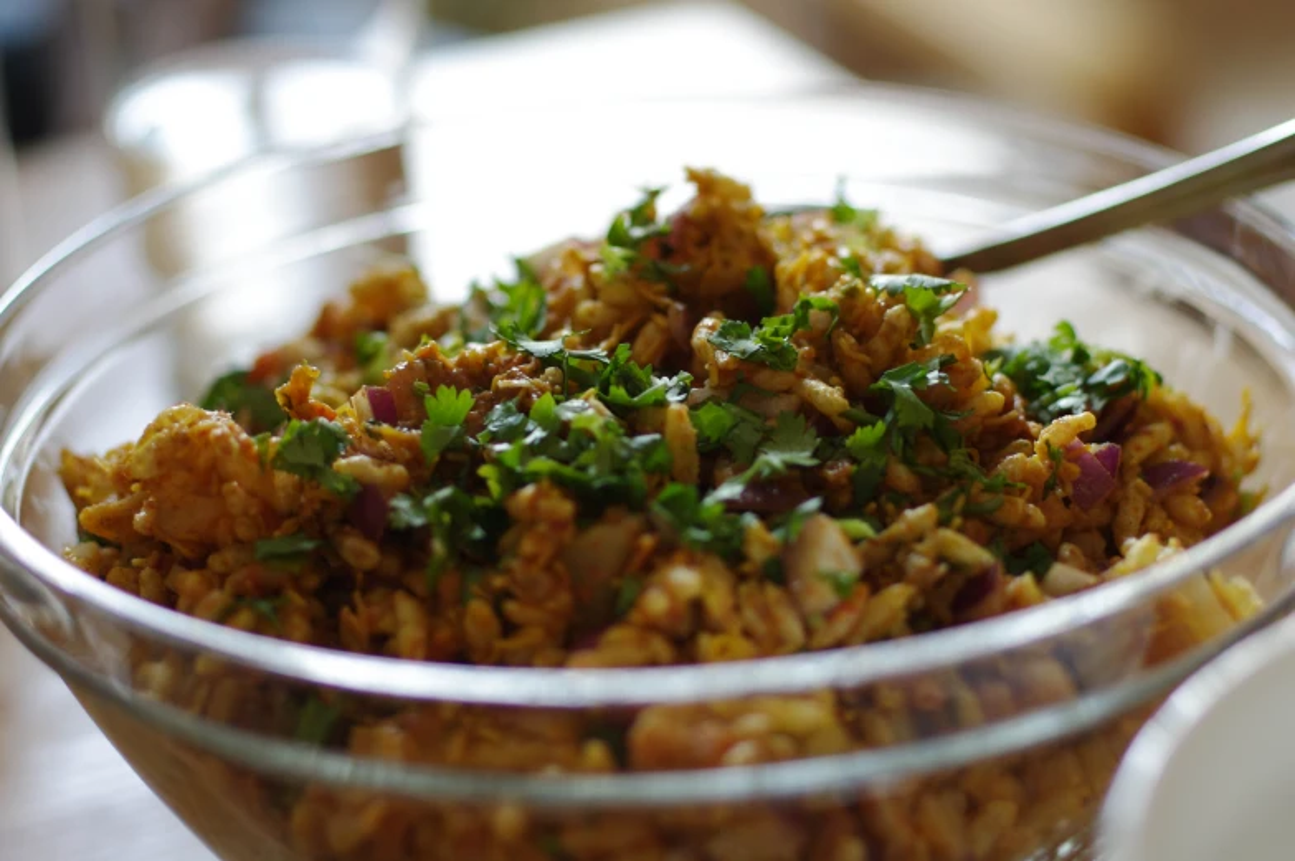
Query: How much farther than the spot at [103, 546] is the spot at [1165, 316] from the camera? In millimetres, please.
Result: Approximately 92 millimetres.
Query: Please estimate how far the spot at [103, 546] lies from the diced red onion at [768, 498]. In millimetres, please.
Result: Somewhere around 122 millimetres.
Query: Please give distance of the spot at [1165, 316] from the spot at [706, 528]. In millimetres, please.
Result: 177 millimetres or so.
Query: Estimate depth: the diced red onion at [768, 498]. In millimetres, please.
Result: That's 342 millimetres.
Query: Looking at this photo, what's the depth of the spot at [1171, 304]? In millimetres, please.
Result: Estimated at 463 millimetres.
